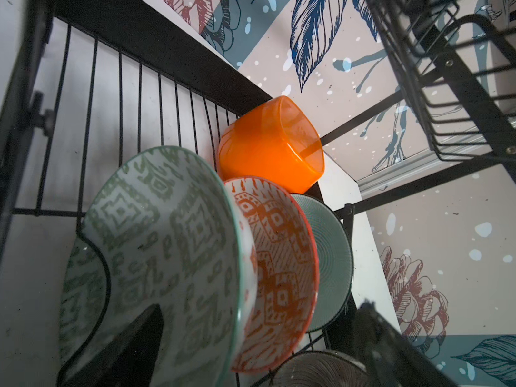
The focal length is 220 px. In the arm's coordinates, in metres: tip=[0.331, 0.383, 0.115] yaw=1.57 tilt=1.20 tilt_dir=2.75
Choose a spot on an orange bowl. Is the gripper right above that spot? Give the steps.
Orange bowl: at (269, 145)
Going straight down, the gripper lands at: (158, 325)
Error right in the image ~ 0.037 m
Error up in the image ~ 0.134 m
Image right, in the arm's axes = (cos(yaw), sin(yaw)) = (cos(1.57), sin(1.57)) = (0.001, 1.000)
Image up, in the arm's axes = (-sin(yaw), cos(yaw)) = (-1.000, 0.001)
Move = error right * image right + error up * image up = 0.037 * (0.001, 1.000) + 0.134 * (-1.000, 0.001) = (-0.134, 0.037) m
Goal = tip + move = (0.331, 0.383) + (-0.134, 0.037) = (0.197, 0.420) m
Length of the move = sqrt((-0.134)**2 + 0.037**2) = 0.139 m
Lined up (within 0.02 m)? 0.139 >= 0.02, so no
